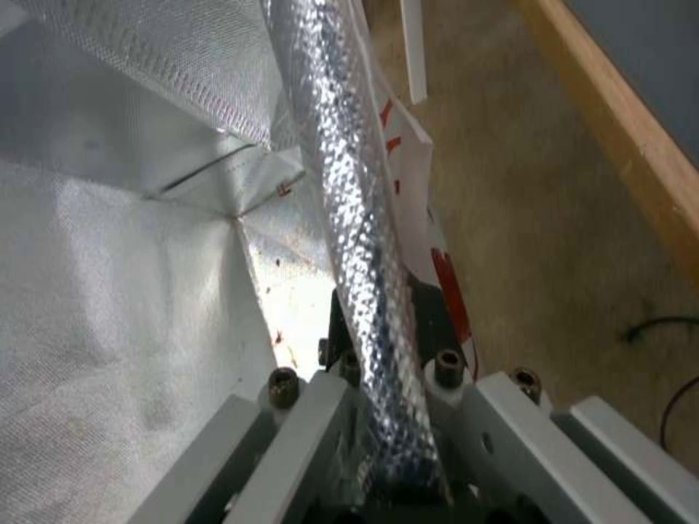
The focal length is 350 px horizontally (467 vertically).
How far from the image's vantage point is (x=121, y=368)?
0.708ft

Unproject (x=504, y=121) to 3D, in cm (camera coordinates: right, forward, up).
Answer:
(43.3, 100.2, 30.1)

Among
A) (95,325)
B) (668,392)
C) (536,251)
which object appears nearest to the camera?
(95,325)

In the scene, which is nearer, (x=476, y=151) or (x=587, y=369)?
(x=587, y=369)

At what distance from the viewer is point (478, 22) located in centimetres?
113.8

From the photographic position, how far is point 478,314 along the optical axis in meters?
0.86

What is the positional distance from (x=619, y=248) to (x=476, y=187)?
13.55 inches

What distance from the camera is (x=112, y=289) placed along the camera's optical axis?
218 mm

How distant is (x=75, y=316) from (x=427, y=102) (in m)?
1.07

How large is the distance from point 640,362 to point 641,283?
134 mm

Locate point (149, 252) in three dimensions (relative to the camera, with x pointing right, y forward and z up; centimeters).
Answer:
(-14.1, 24.2, 0.5)

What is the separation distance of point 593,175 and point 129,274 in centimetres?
100.1

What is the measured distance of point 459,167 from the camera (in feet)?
3.30

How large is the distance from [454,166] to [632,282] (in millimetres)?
468

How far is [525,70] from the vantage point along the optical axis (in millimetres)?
1027

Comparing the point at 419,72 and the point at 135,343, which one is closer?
the point at 135,343

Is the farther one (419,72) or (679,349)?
(419,72)

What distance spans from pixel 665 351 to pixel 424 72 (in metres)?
0.80

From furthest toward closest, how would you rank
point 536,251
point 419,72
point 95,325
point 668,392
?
point 419,72 → point 536,251 → point 668,392 → point 95,325

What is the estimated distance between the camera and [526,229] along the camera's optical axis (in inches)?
34.92

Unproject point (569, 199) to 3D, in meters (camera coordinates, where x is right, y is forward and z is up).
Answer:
(0.540, 0.876, 0.116)

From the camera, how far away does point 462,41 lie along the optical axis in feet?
3.73

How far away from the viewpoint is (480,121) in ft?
3.37
